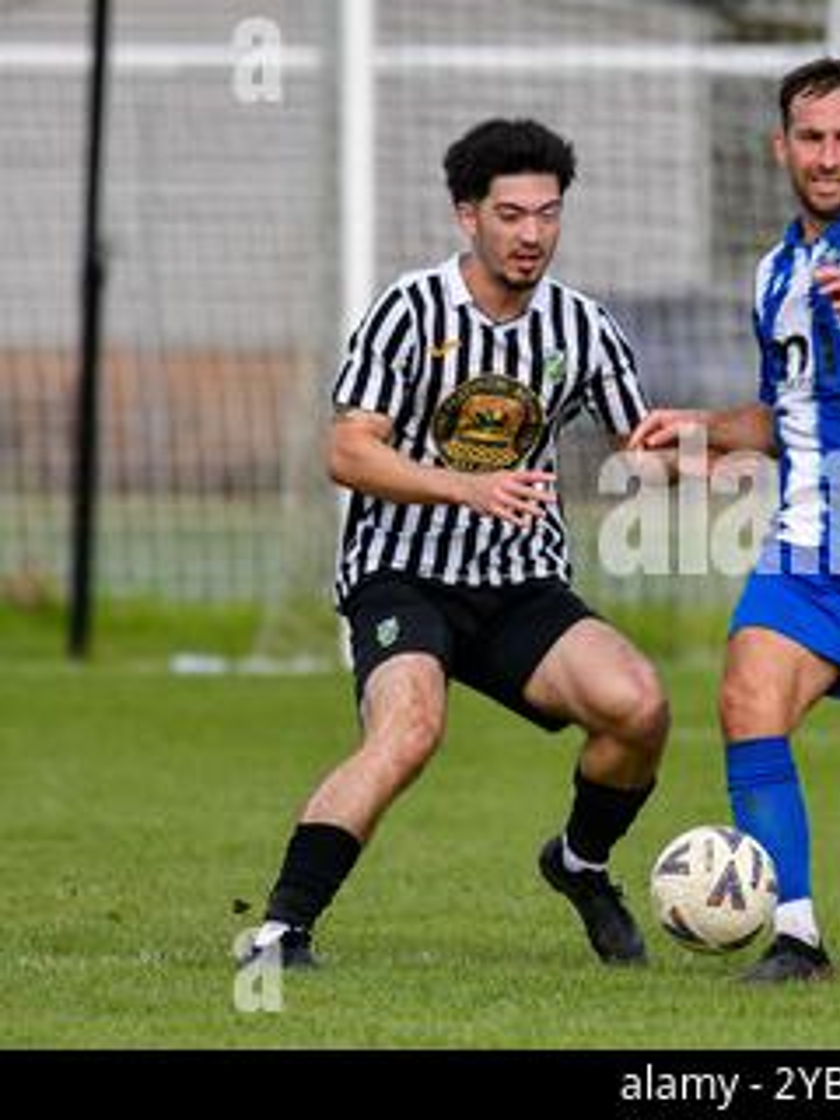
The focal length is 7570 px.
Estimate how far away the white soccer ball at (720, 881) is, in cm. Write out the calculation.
Edges: (715, 824), (715, 954)
Physical size ≈ 28.4 cm
Size in the image = 954 - 824 = 130 px
Distance = focal length · physical size / size in the image = 7570 · 28.4 / 130 = 1653.8 cm
